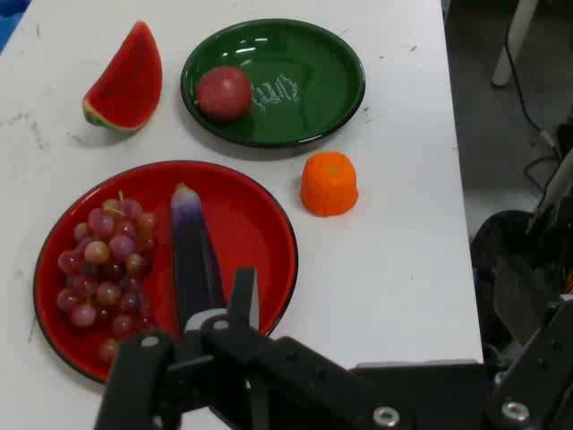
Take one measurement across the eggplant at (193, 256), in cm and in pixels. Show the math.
True size: about 3.8 cm
Edges: (173, 259), (215, 254)
Size in the image = sqrt((215 - 173)^2 + (259 - 254)^2) = 42 px
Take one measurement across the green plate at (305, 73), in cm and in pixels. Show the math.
True size: about 22.0 cm
Edges: (181, 83), (364, 83)
Size in the image = 364 - 181 = 183 px
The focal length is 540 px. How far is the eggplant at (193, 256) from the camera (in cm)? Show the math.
Depth = focal length * true size / size in the image = 540 * 3.8 / 42 = 48.9 cm
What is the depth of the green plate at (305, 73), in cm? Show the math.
Depth = focal length * true size / size in the image = 540 * 22.0 / 183 = 64.9 cm
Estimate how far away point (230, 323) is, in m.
0.136
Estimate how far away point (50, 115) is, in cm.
67.1
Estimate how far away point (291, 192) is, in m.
0.595
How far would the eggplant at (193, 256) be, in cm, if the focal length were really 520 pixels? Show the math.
Depth = focal length * true size / size in the image = 520 * 3.8 / 42 = 47.0 cm
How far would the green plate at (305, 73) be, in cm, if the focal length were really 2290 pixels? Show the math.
Depth = focal length * true size / size in the image = 2290 * 22.0 / 183 = 275.3 cm
